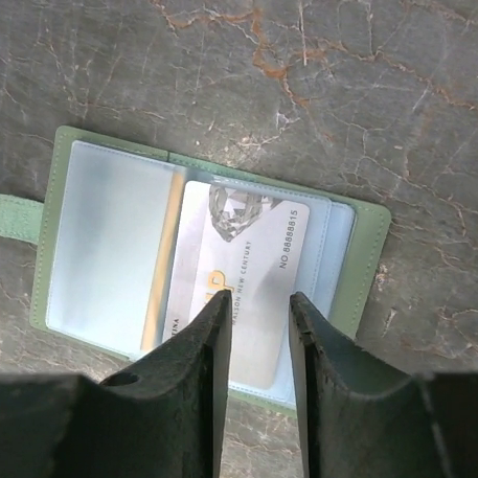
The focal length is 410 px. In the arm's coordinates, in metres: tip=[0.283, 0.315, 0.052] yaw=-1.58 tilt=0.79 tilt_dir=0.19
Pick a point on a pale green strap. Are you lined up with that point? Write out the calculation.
Pale green strap: at (9, 217)
Spot straight below the gripper: (272, 285)
Offset right in the picture ≈ -0.138 m
Offset up in the picture ≈ 0.029 m
Picture right, in the arm's axes = (cos(yaw), sin(yaw)) = (cos(-1.58), sin(-1.58)) = (-0.009, -1.000)
Picture up, in the arm's axes = (-sin(yaw), cos(yaw)) = (1.000, -0.009)
Move = offset right * picture right + offset up * picture up = -0.138 * (-0.009, -1.000) + 0.029 * (1.000, -0.009) = (0.030, 0.138) m
Goal = tip + move = (0.283, 0.315) + (0.030, 0.138) = (0.313, 0.453) m
Length of the move = sqrt(0.030^2 + 0.138^2) = 0.141 m
Lined up (within 0.02 m)? 0.141 >= 0.02, so no
